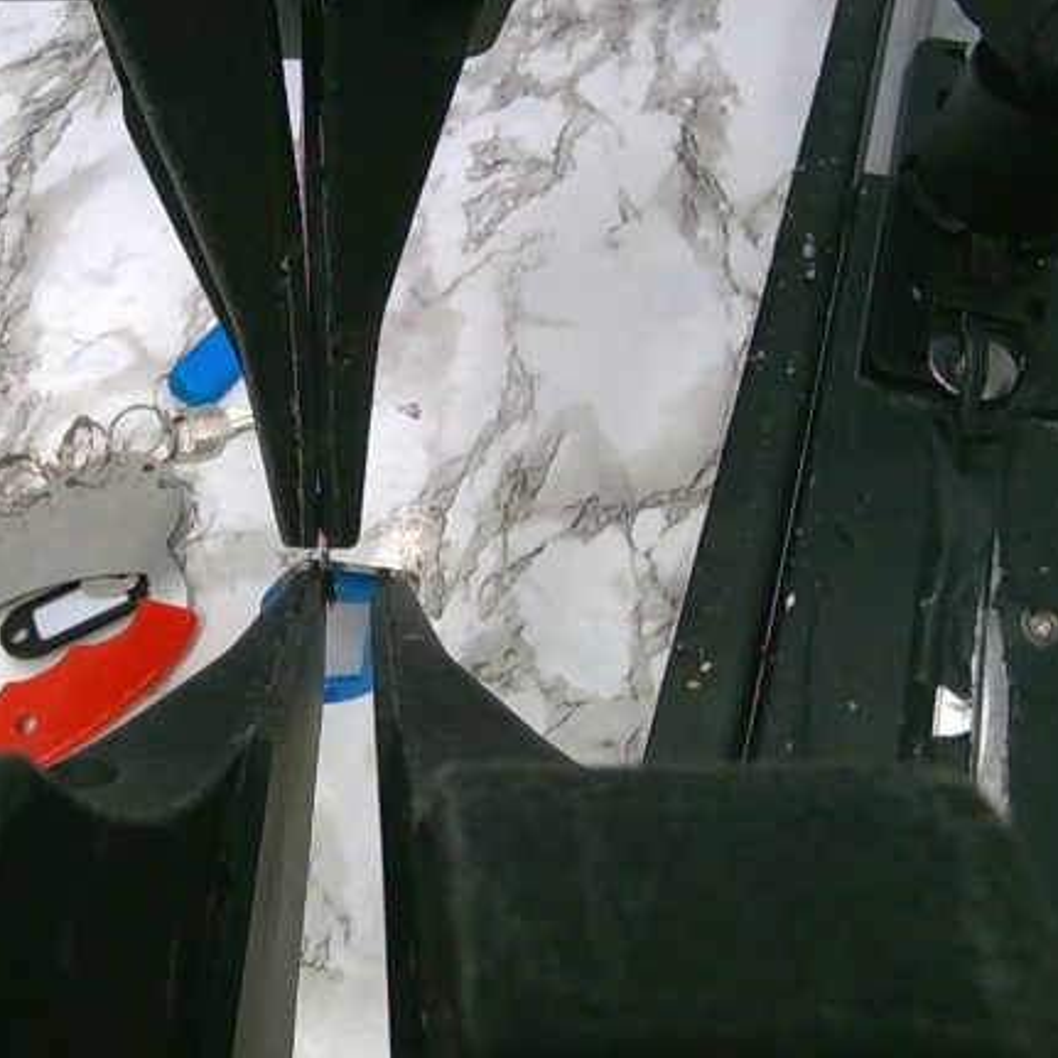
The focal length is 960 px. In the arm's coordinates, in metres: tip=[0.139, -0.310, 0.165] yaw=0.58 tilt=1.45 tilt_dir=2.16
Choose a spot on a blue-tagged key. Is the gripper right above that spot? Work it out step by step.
Blue-tagged key: at (204, 371)
Going straight down, the gripper lands at: (387, 831)
Offset right in the picture ≈ -0.067 m
Offset up in the picture ≈ 0.162 m
Picture right, in the arm's axes = (cos(yaw), sin(yaw)) = (cos(0.58), sin(0.58)) = (0.836, 0.548)
Picture up, in the arm's axes = (-sin(yaw), cos(yaw)) = (-0.548, 0.836)
Move = offset right × picture right + offset up × picture up = -0.067 × (0.836, 0.548) + 0.162 × (-0.548, 0.836) = (-0.145, 0.099) m
Goal = tip + move = (0.139, -0.310) + (-0.145, 0.099) = (-0.006, -0.211) m
Length of the move = √((-0.145)² + 0.099²) = 0.176 m
Lined up (within 0.02 m)? 0.176 ≥ 0.02, so no
